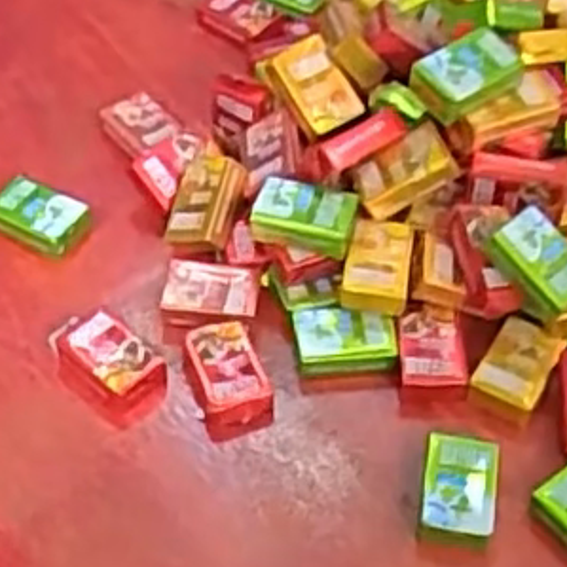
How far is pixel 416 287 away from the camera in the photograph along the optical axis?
11.08 inches

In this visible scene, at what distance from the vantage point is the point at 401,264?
0.940 ft

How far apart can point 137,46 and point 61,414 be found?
0.150 metres

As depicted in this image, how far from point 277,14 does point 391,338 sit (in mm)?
138

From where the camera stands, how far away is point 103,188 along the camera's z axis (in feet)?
1.063

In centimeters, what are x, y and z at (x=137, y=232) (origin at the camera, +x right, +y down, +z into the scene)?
(-4.1, -1.4, 31.4)

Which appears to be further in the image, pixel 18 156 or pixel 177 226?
pixel 18 156

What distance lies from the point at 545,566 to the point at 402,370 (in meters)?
0.059

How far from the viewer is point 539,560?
0.248 m

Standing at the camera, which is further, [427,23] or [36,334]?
[427,23]

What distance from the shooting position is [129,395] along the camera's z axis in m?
0.274

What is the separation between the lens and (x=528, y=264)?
267mm

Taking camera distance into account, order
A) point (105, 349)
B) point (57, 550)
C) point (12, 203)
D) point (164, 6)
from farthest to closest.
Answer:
point (164, 6)
point (12, 203)
point (105, 349)
point (57, 550)

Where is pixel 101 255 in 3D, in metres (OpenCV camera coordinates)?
(-0.051, -0.008, 0.308)

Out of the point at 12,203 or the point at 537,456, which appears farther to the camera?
the point at 12,203

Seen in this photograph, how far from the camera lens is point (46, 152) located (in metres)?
0.341

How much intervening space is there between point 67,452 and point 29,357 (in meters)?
0.031

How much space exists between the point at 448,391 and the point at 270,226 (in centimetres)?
6.2

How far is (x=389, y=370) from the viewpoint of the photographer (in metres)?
0.281

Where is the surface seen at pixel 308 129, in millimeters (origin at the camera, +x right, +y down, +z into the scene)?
(7, -42, 311)

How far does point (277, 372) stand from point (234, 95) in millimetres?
85

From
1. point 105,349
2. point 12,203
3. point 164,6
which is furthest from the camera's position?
point 164,6

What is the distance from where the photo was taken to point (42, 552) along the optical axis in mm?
251
